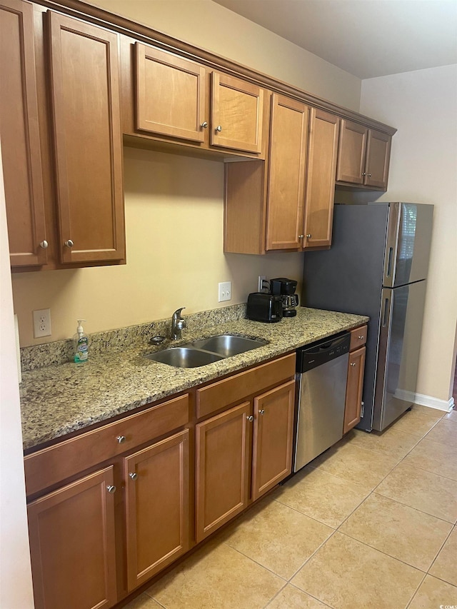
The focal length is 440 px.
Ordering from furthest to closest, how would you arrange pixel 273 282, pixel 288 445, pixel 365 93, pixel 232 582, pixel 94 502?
pixel 365 93 → pixel 273 282 → pixel 288 445 → pixel 232 582 → pixel 94 502

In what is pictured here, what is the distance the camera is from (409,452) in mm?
3148

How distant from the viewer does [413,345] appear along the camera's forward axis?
3648 millimetres

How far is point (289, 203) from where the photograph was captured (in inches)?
110

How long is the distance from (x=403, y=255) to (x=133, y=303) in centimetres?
202

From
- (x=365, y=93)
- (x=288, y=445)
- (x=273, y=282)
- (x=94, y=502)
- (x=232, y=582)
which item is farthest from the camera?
(x=365, y=93)

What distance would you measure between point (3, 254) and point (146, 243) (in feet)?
4.24

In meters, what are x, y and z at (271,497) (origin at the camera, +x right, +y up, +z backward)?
(0.26, -1.15, -2.60)

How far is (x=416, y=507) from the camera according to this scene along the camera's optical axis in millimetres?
2545

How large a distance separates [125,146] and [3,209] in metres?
1.22

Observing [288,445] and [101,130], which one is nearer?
[101,130]

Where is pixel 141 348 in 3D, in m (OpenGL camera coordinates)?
(-0.46, -0.23, -2.33)

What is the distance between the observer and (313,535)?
7.52 ft

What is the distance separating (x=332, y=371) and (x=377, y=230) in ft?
3.49

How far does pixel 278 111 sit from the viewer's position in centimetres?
257

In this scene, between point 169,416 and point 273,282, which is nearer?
point 169,416

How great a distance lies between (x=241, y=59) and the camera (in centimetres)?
275

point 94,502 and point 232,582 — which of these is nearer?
point 94,502

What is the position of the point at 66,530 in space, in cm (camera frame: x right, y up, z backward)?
(-55, -77, -149)

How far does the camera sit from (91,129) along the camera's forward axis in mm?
1707

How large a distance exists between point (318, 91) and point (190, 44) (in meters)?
1.73

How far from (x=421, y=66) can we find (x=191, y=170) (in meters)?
2.28

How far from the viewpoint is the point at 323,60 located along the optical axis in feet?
11.2
